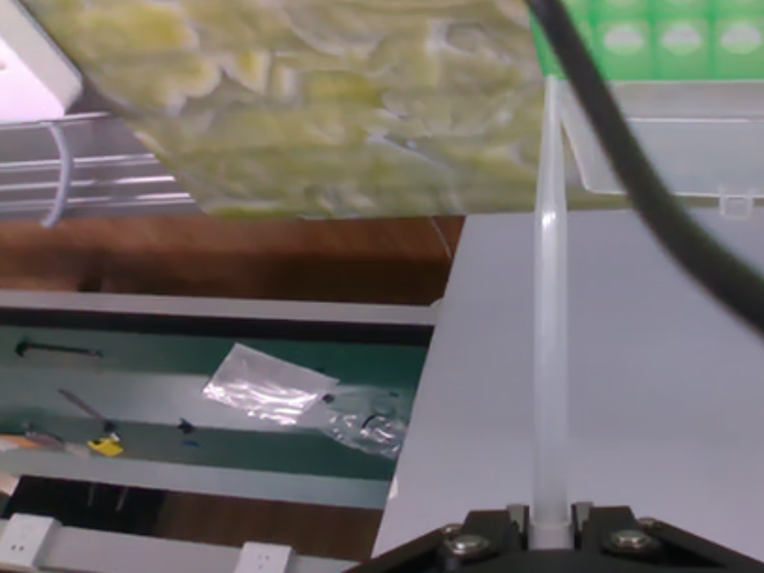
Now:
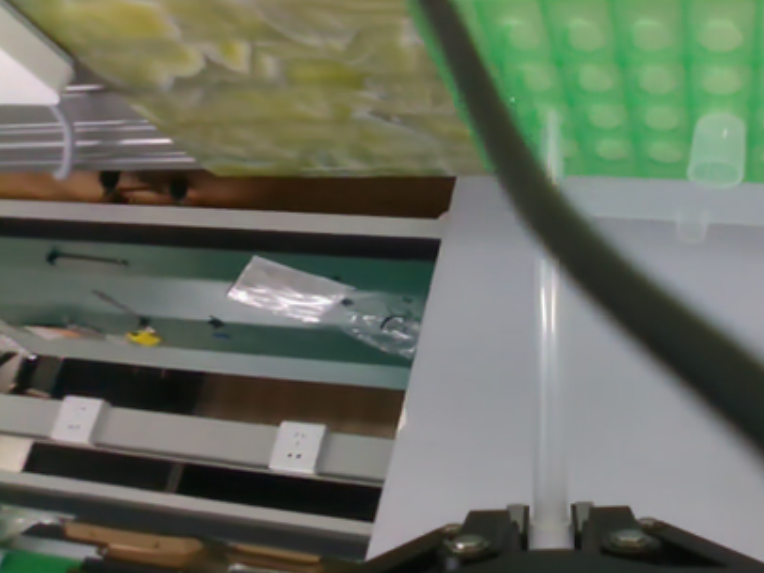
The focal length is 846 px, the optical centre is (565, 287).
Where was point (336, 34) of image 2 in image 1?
[361, 41]
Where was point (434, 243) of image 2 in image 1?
[427, 329]
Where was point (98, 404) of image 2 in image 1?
[47, 523]
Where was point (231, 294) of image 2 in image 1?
[207, 390]
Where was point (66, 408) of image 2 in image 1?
[12, 527]
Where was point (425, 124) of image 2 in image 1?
[441, 149]
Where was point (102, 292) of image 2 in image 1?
[68, 391]
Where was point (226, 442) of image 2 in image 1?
[183, 565]
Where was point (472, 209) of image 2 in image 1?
[474, 273]
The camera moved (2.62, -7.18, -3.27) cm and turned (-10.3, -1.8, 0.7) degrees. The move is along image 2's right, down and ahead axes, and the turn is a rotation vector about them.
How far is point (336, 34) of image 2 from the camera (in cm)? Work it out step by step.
Match in image 1: (361, 41)
Lens distortion: small
With the camera's turn undone = (361, 41) rotated by (10.3, 1.8, -0.7) degrees = (371, -130)
Parallax in y = -130 - 34 = -164 px
Pixels from centre = -130 - 287 = -417 px
Depth = (focal length * move down - pixels from centre * move ahead) / parallax = (846 * (-7.18) - (-417) * (-3.27)) / (-164) = (-6074.28 - 1363.59) / (-164) = -7437.87 / (-164) = 45.4 cm
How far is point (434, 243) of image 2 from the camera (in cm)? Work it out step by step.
Match in image 1: (427, 329)
Lens distortion: small
With the camera's turn undone = (427, 329) rotated by (10.3, 1.8, -0.7) degrees = (453, 178)
Parallax in y = 178 - 243 = -65 px
Pixels from centre = 178 - 287 = -109 px
Depth = (focal length * move down - pixels from centre * move ahead) / parallax = (846 * (-7.18) - (-109) * (-3.27)) / (-65) = (-6074.28 - 356.43) / (-65) = -6430.71 / (-65) = 98.9 cm
